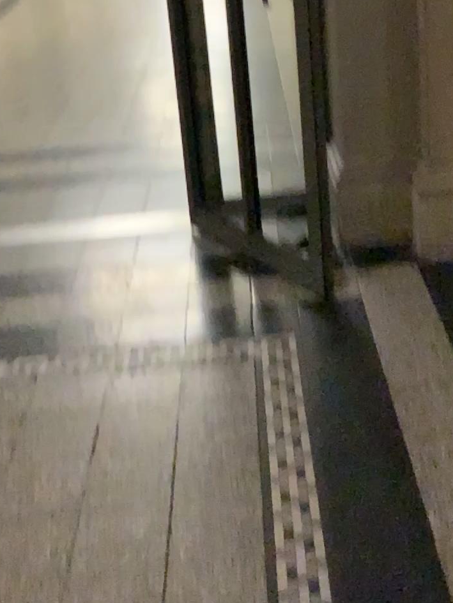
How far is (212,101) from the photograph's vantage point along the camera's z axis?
347cm

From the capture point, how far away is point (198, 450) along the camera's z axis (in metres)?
2.46

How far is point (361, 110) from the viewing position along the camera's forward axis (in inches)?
136

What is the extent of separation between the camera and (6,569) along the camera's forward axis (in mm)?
2141

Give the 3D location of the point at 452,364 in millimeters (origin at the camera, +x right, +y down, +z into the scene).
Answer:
(586, 160, 2684)

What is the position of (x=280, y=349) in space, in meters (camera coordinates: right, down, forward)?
(0.15, 0.13, 2.84)

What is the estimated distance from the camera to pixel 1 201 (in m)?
4.08

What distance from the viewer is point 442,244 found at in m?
3.34

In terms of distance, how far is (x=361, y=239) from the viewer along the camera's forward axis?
343 cm

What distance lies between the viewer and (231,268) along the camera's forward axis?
332 cm

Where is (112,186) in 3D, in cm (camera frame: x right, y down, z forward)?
(-46, -46, 411)

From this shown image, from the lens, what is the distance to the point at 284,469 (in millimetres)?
2352
